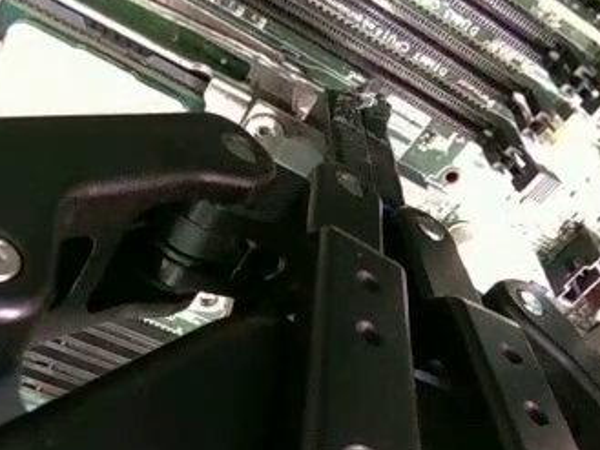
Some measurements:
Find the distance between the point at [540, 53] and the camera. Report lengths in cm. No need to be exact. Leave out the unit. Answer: 15
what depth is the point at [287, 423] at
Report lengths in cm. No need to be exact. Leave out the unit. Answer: 7
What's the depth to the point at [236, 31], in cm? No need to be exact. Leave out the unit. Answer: 15
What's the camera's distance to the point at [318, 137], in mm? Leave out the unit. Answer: 150
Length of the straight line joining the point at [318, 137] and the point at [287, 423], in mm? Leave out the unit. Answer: 85
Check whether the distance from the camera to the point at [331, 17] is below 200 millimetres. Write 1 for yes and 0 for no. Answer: 1
